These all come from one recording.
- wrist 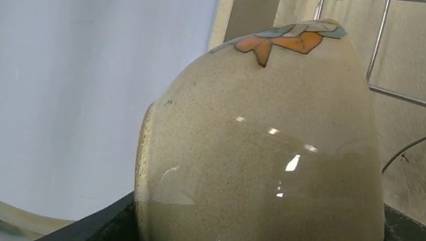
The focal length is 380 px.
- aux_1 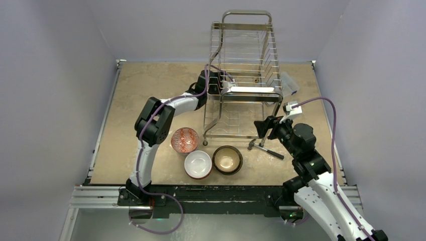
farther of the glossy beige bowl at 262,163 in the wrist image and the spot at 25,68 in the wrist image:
The spot at 25,68 in the wrist image.
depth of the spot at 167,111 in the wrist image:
0.095 meters.
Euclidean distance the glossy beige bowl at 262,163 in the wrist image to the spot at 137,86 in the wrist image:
0.301 meters.
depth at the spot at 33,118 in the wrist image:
0.336 meters.
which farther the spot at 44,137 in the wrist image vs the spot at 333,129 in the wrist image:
The spot at 44,137 in the wrist image.
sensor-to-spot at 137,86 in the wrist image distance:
0.367 meters.
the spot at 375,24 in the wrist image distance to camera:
0.209 meters.
